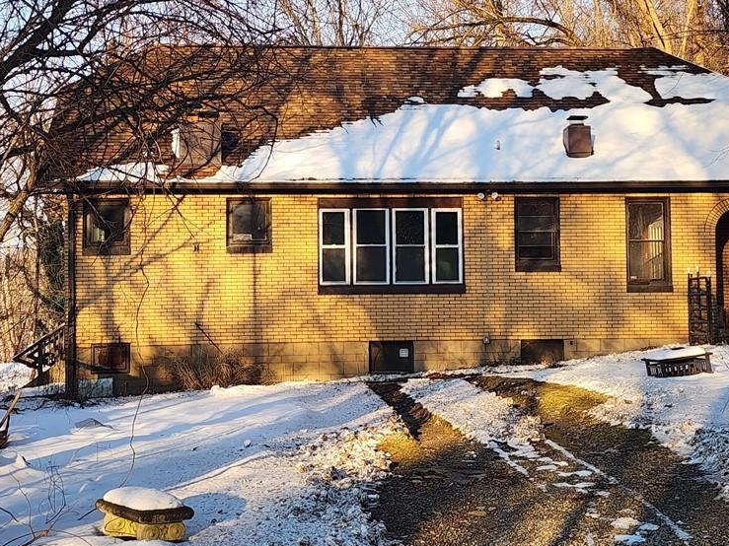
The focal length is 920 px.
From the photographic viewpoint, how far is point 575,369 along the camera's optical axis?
14688mm

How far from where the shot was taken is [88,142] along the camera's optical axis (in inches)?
242

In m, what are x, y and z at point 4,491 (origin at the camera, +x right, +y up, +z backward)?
(-3.02, -1.83, -7.89)

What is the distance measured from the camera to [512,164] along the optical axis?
18094 millimetres

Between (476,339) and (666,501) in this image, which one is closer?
(666,501)

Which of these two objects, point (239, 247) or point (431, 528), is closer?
point (431, 528)

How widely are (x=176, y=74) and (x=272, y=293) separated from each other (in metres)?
12.0

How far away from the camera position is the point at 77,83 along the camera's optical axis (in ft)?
19.8

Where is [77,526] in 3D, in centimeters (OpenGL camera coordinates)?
(-200, -177, -653)

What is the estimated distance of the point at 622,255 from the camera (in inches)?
710

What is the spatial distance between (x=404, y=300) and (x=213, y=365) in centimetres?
387

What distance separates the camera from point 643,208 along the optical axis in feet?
59.6

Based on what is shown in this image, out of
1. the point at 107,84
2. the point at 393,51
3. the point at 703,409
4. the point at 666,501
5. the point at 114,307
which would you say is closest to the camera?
the point at 107,84

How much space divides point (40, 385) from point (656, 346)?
514 inches

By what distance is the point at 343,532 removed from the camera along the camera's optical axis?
258 inches

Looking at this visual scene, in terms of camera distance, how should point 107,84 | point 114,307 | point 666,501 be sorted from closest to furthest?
point 107,84, point 666,501, point 114,307

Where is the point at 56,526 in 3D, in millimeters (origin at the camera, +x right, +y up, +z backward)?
(-2148, -1775, -6555)

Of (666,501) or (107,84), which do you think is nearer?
(107,84)

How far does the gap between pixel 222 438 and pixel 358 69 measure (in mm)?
12199

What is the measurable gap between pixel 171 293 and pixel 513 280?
21.9 ft

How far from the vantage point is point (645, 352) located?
16.8 metres

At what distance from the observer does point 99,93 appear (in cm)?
590

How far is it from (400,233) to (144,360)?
5.51m
